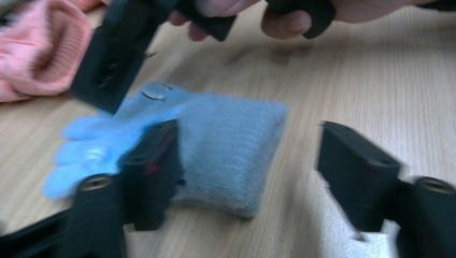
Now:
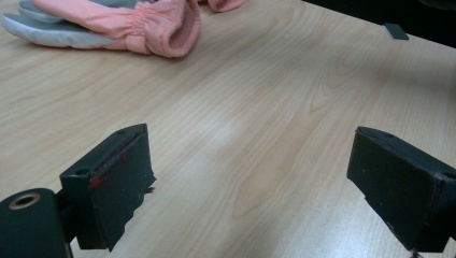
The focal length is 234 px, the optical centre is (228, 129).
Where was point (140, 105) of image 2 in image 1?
[17, 183]
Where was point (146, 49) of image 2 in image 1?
[18, 94]
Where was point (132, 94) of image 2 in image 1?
[7, 166]
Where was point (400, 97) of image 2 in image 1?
[373, 44]
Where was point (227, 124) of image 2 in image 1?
hidden
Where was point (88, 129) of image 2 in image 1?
out of view
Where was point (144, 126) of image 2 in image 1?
on the gripper
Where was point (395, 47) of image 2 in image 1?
out of view
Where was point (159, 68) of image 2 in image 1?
[46, 113]
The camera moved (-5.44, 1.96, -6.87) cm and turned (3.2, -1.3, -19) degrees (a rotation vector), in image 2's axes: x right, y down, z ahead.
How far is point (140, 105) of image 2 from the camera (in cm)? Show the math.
Match in image 1: (17, 183)
Lens distortion: small
Without the rotation = (17, 183) rotated by (-3.2, 1.3, 19) degrees = (17, 125)
Parallax in x = 17 - 140 = -123 px
Pixels from centre = 17 - 228 = -211 px
Depth = (focal length × move right - pixels from centre × move ahead) / parallax = (234 × (-5.44) - (-211) × (-6.87)) / (-123) = (-1272.96 - 1449.57) / (-123) = -2722.53 / (-123) = 22.1 cm
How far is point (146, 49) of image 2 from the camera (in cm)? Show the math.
Match in image 1: (18, 94)
Lens distortion: small
Without the rotation = (18, 94) rotated by (-3.2, 1.3, 19) degrees = (50, 44)
Parallax in x = 50 - 146 = -96 px
Pixels from centre = 50 - 228 = -178 px
Depth = (focal length × move right - pixels from centre × move ahead) / parallax = (234 × (-5.44) - (-178) × (-6.87)) / (-96) = (-1272.96 - 1222.86) / (-96) = -2495.82 / (-96) = 26.0 cm
